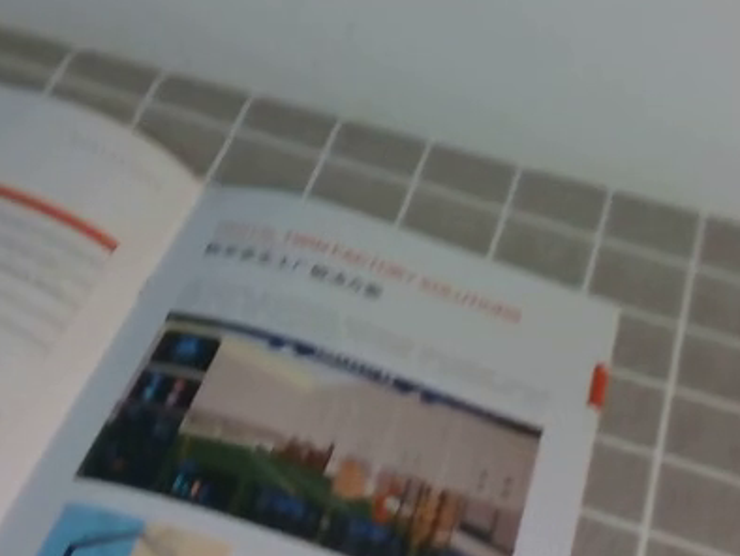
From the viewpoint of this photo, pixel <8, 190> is 560 mm away.
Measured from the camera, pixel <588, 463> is 488 mm away.
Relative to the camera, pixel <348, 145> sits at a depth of 607 mm.
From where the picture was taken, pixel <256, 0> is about 578 mm away.
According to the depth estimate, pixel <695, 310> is 554 mm from the camera.
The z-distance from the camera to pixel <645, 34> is 522 mm.
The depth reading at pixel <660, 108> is 553 mm.
